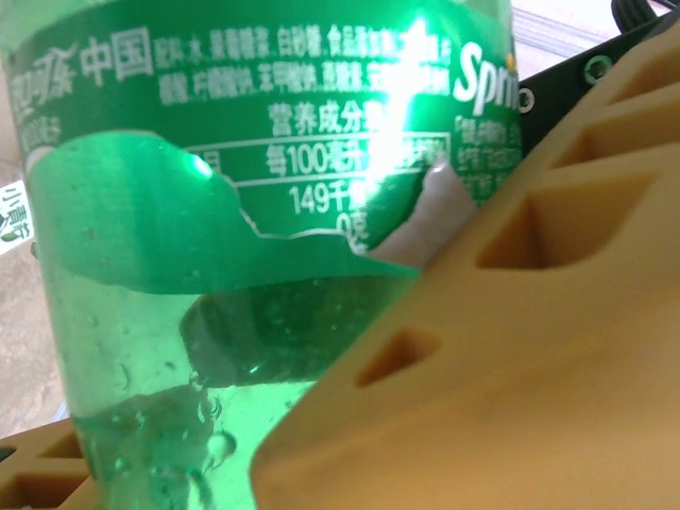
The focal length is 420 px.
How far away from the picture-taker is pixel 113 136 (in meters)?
0.040

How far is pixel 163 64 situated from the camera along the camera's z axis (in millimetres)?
38

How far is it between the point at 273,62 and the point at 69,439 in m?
0.068

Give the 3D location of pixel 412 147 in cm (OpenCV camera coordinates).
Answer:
(0.8, -1.1, 4.2)

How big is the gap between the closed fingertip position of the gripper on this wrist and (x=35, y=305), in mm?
456

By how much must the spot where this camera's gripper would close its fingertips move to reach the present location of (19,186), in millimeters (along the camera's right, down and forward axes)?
(-235, -83, 212)

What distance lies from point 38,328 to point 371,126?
1.725 ft

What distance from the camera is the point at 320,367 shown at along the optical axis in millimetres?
41

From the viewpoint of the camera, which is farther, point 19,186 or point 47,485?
point 19,186

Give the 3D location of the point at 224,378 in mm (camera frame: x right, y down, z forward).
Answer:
(-11, 13, 41)

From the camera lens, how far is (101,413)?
0.047 meters

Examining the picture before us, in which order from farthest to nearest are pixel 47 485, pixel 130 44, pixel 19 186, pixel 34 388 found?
pixel 34 388 > pixel 19 186 > pixel 47 485 > pixel 130 44

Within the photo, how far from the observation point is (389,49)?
40mm

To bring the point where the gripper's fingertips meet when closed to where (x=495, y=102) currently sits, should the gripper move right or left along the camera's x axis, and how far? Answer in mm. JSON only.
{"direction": "right", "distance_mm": 17}

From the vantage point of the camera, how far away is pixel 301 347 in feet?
0.135

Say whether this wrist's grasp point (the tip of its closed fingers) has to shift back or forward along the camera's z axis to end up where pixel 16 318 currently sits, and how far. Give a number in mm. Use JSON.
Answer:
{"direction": "forward", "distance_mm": 315}

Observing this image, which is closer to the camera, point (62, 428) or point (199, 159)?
point (199, 159)

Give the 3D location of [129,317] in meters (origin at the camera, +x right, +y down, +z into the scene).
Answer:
(-0.021, 0.007, 0.043)

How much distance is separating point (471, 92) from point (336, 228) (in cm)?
2.1

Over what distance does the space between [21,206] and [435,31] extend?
0.370 metres

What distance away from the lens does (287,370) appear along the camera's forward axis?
1.62 inches

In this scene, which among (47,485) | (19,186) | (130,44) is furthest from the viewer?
(19,186)

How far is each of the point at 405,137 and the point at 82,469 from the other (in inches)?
2.56

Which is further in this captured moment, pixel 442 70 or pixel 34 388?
pixel 34 388

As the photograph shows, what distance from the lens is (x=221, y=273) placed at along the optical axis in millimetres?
40

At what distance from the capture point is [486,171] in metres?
0.047
